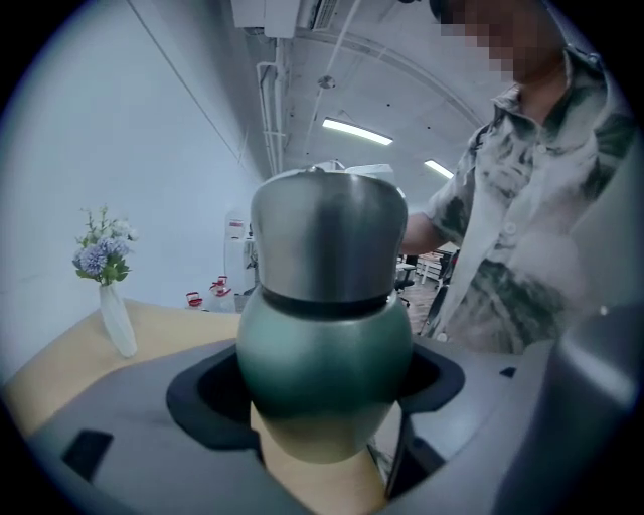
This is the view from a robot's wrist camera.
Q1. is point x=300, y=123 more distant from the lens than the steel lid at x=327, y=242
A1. Yes.

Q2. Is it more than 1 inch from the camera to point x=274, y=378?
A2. Yes.

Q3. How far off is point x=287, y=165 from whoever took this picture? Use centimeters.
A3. Roughly 512.1 centimeters from the viewpoint.

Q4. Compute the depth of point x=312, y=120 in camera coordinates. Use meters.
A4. The depth is 2.111 meters.

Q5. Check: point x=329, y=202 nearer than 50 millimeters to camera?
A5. No.

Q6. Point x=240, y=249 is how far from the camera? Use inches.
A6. About 90.3 inches from the camera.

